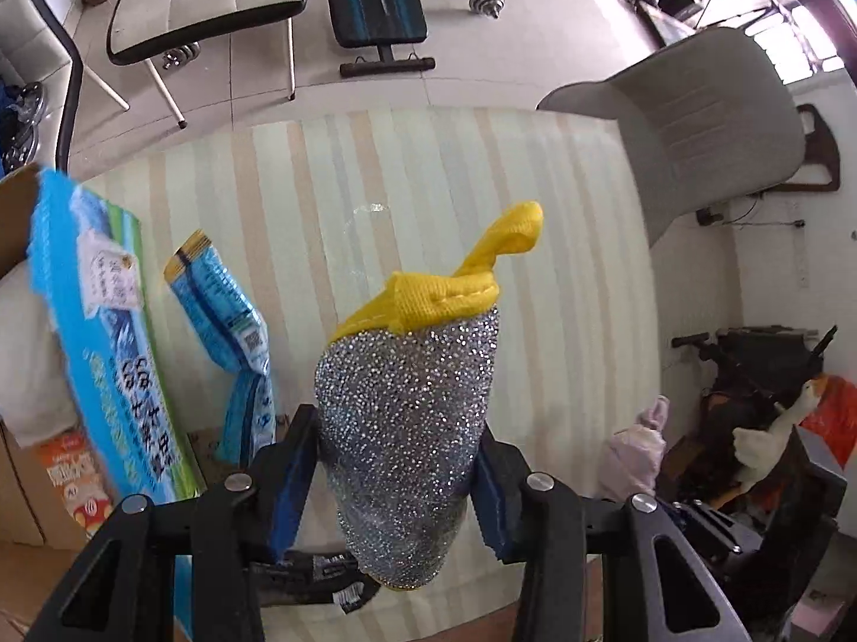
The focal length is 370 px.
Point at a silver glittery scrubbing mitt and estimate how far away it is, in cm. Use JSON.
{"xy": [405, 373], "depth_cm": 8.0}
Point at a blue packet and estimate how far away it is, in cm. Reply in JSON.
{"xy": [227, 322], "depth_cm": 19.1}
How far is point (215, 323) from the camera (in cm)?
19.1
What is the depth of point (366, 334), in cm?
8.6
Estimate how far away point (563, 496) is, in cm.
7.2
